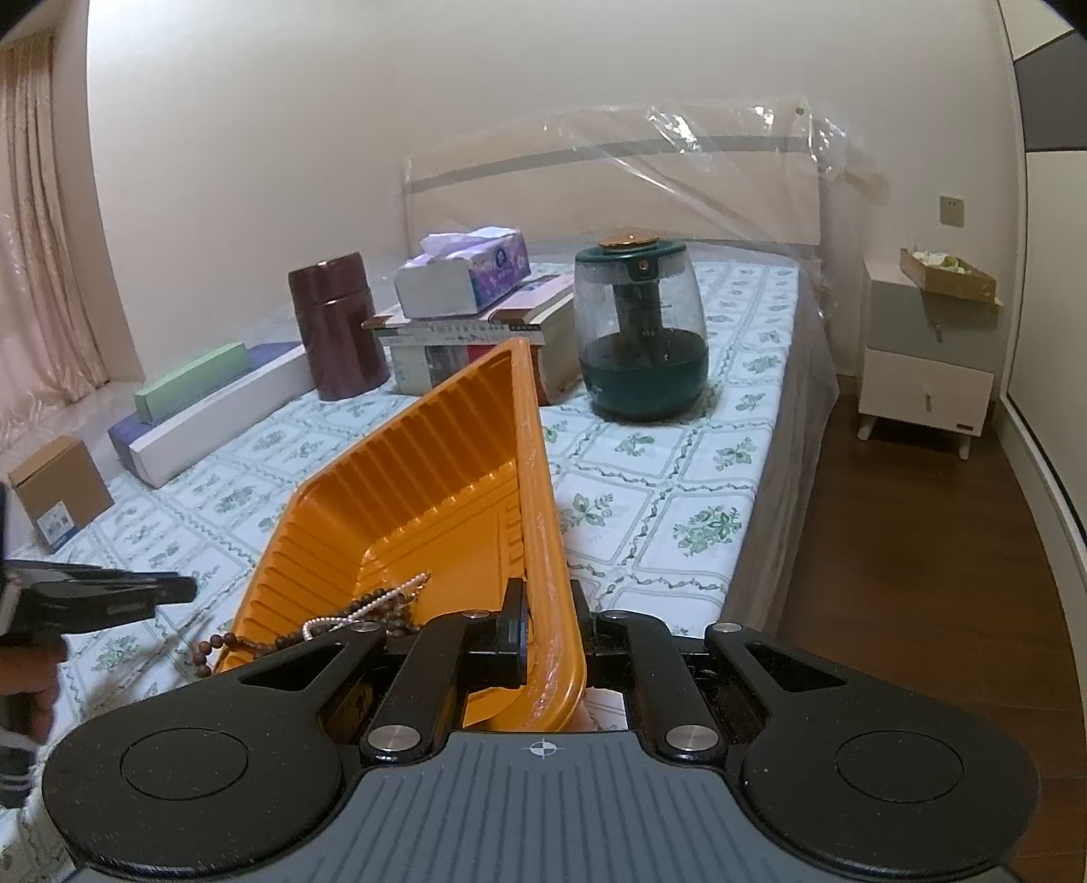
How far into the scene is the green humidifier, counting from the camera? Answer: 42.5 cm
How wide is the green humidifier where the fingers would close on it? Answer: 12.0 cm
